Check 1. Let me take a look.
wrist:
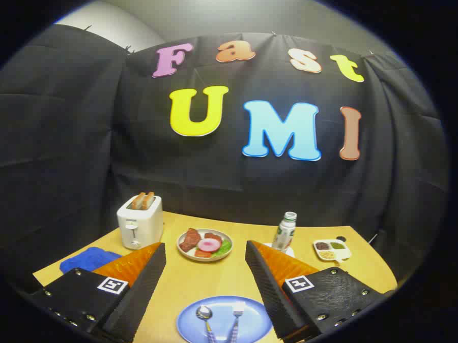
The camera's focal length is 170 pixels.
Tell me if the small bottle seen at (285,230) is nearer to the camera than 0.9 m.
yep
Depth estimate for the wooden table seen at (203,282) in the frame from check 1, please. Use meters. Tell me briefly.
About 0.355 m from the camera.
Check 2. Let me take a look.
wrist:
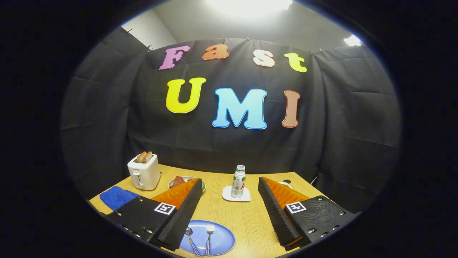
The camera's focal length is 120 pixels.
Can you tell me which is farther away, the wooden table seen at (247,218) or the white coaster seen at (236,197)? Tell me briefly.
The more distant is the white coaster.
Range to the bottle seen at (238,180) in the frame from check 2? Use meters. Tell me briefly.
Roughly 0.468 m.
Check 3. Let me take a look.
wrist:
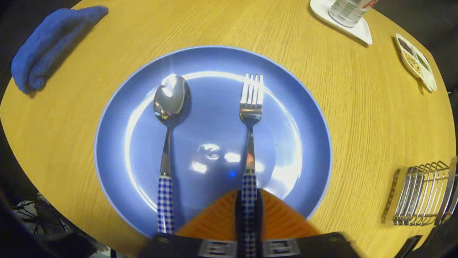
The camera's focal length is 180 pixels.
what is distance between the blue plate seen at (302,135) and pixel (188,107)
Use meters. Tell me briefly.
0.110 m
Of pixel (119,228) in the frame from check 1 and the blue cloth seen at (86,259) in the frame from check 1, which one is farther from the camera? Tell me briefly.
Pixel (119,228) in the frame from check 1 is the farther one.
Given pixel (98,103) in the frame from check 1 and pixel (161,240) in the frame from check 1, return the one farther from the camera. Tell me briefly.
I'd go with pixel (98,103) in the frame from check 1.
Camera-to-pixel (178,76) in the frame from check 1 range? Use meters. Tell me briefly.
Approximately 0.696 m.
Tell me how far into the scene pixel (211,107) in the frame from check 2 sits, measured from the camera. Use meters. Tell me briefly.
Close to 0.701 m.
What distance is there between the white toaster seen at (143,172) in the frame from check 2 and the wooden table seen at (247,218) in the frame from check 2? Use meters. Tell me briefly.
~0.498 m
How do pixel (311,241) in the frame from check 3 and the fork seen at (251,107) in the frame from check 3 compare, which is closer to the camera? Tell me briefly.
It looks like pixel (311,241) in the frame from check 3 is nearer.
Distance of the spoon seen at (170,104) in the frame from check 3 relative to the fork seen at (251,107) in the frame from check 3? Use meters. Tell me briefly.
0.074 m or so.
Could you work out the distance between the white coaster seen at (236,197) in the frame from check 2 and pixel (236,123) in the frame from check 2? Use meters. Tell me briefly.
About 0.470 m apart.
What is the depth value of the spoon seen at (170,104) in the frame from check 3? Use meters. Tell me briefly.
I'd estimate 0.154 m.
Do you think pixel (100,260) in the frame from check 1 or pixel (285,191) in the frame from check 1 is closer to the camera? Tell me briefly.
Going with pixel (100,260) in the frame from check 1.
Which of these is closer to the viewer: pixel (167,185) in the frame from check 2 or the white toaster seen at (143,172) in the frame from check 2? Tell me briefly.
It's the white toaster seen at (143,172) in the frame from check 2.
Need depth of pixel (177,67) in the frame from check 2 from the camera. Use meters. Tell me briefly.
I'd estimate 0.667 m.
